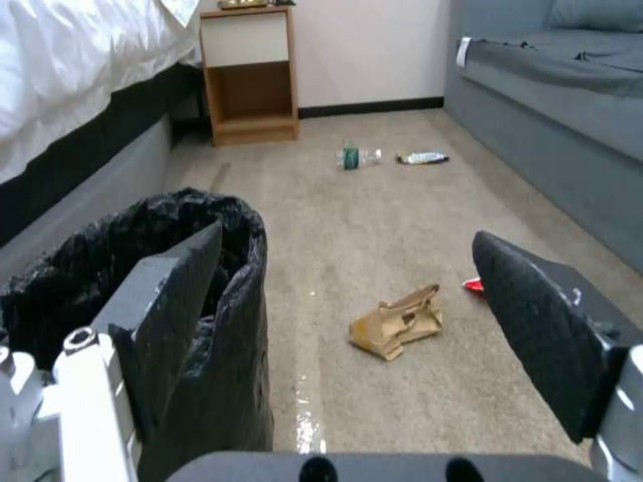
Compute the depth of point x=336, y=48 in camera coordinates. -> 173.3 cm
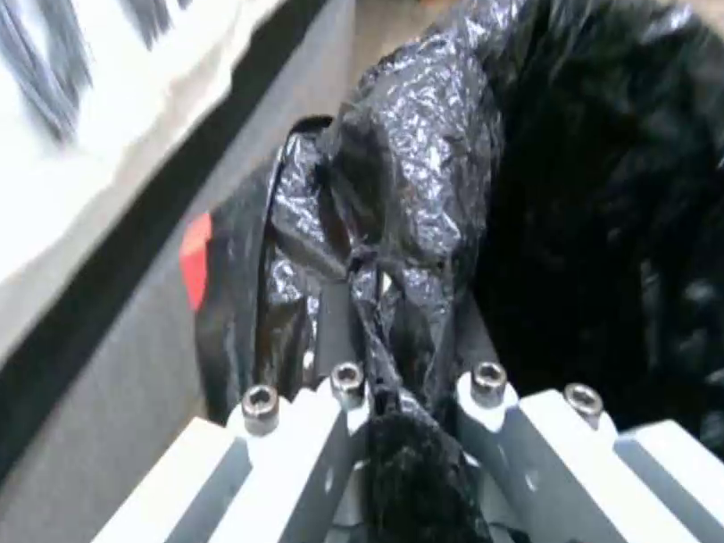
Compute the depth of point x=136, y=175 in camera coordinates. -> 33.4 cm
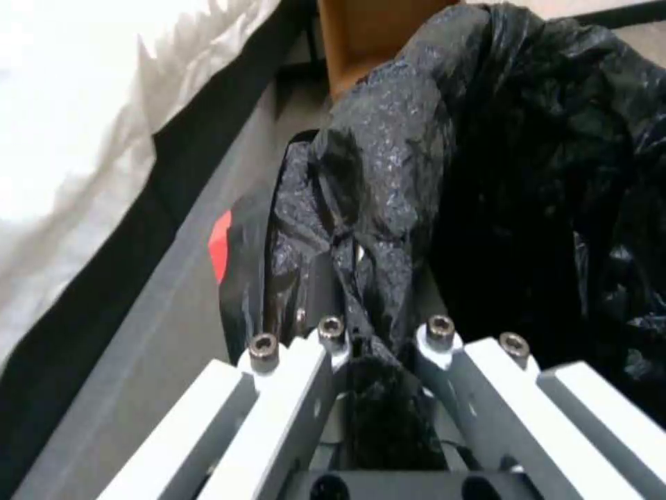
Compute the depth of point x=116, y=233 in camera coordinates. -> 38.7 cm
